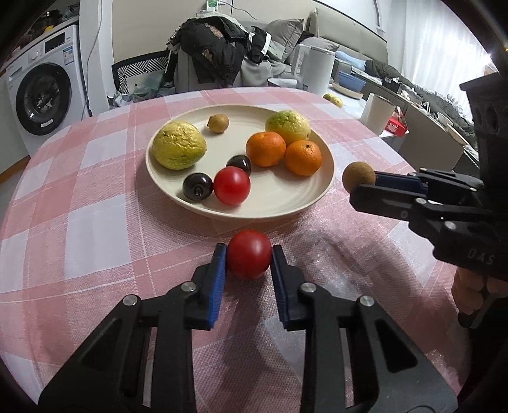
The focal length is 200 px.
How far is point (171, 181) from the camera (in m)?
0.210
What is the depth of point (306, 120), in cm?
24.6
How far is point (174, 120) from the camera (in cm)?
25.9
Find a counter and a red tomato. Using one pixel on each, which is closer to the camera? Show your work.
Counter: pixel (95, 222), depth ≈ 16.6 cm
Red tomato: pixel (248, 258), depth ≈ 12.8 cm
Depths: 12.8 < 16.6
Closer: red tomato
